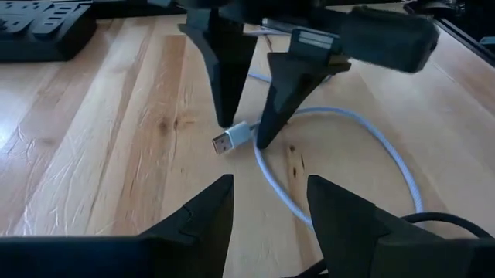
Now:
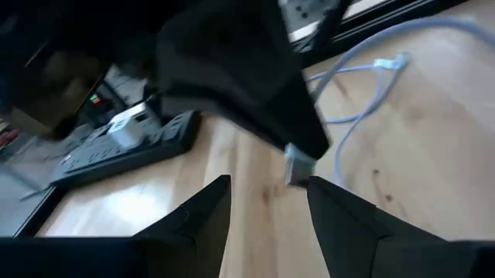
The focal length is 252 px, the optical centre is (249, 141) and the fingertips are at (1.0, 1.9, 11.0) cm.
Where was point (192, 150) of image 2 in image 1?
[73, 60]
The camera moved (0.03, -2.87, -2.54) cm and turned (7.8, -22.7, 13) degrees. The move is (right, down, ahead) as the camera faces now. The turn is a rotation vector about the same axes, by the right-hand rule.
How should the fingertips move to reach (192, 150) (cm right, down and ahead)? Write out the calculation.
In image 1: (73, 60)
Lens distortion: small, but there's too little parallax to triangulate reliably
Depth by eye ≈ 36.3 cm
Right of the camera = (x - centre x) × depth / focal length = (192 - 249) × 36.3 / 252 = -8.2 cm
Down from the camera = (y - centre y) × depth / focal length = (150 - 141) × 36.3 / 252 = 1.3 cm
Offset = (right, down, depth) - fingertips = (-8.2, 1.3, 36.3) - (1.0, 1.9, 11.0) = (-9.2, -0.6, 25.3) cm
Would the fingertips close on that exact spot? no
